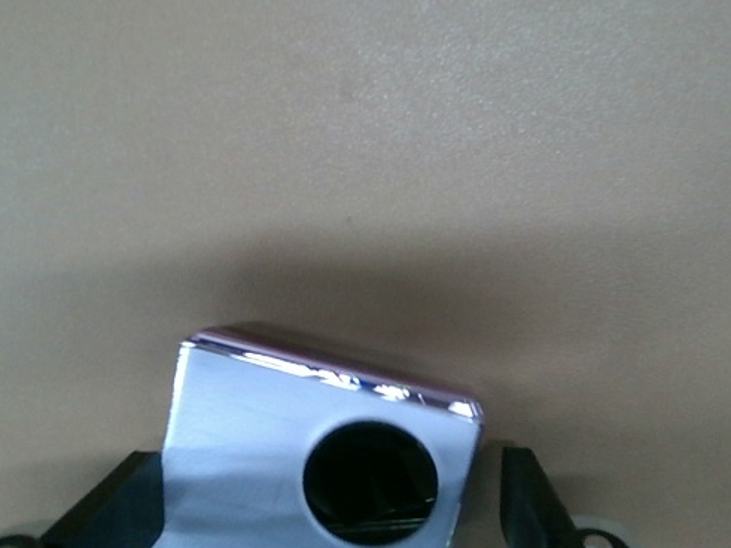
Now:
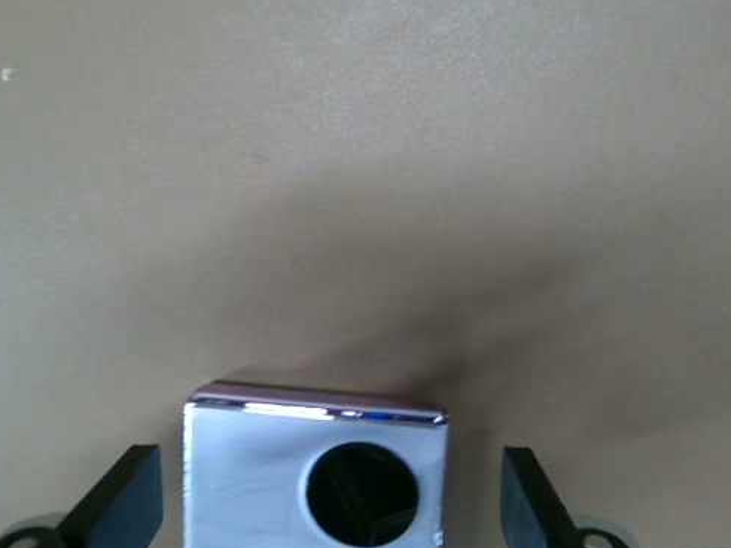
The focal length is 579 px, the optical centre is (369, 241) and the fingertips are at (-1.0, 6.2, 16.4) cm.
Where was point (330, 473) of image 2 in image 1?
[333, 457]
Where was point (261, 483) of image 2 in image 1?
[254, 449]
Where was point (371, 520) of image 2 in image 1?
[368, 519]
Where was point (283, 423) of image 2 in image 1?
[289, 382]
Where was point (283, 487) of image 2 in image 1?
[279, 459]
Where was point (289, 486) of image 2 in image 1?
[286, 458]
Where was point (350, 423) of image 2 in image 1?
[367, 396]
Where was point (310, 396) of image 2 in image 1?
[324, 358]
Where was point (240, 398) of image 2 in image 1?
[243, 346]
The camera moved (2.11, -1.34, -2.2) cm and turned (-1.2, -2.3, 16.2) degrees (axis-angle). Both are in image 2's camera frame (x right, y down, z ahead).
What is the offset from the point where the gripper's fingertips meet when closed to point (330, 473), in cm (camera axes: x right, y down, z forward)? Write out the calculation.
Same point in image 1: (333, 457)
Lens distortion: small
Corrected for the turn = (333, 457) rotated by (1.2, 2.3, -16.2) degrees = (416, 442)
Shift in x = 416 - 330 = 86 px
Pixels from centre = 416 - 369 = 47 px
Depth = (focal length * move right - pixels from centre * move ahead) / shift = (579 * 2.11 - 47 * (-2.2)) / 86 = (1221.69 - (-103.4)) / 86 = 1325.09 / 86 = 15.4 cm
Right of the camera = (x - centre x) * depth / focal length = (330 - 369) * 15.4 / 579 = -1.0 cm
Down from the camera = (y - centre y) * depth / focal length = (473 - 241) * 15.4 / 579 = 6.2 cm
Offset = (right, down, depth) - fingertips = (-1.0, 6.2, 15.4) - (-1.0, 6.2, 16.4) = (0.0, 0.0, -1.0) cm
Would closing now pinch that exact spot? yes
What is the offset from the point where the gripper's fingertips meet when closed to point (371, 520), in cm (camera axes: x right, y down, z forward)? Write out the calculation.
Same point in image 1: (368, 519)
Lens distortion: small
Corrected for the turn = (368, 519) rotated by (1.2, 2.3, -16.2) degrees = (466, 491)
Shift in x = 466 - 371 = 95 px
Pixels from centre = 466 - 369 = 97 px
Depth = (focal length * move right - pixels from centre * move ahead) / shift = (579 * 2.11 - 97 * (-2.2)) / 95 = (1221.69 - (-213.4)) / 95 = 1435.09 / 95 = 15.1 cm
Right of the camera = (x - centre x) * depth / focal length = (371 - 369) * 15.1 / 579 = 0.1 cm
Down from the camera = (y - centre y) * depth / focal length = (520 - 241) * 15.1 / 579 = 7.3 cm
Offset = (right, down, depth) - fingertips = (0.1, 7.3, 15.1) - (-1.0, 6.2, 16.4) = (1.1, 1.1, -1.3) cm
Would closing now pinch that exact spot? maybe
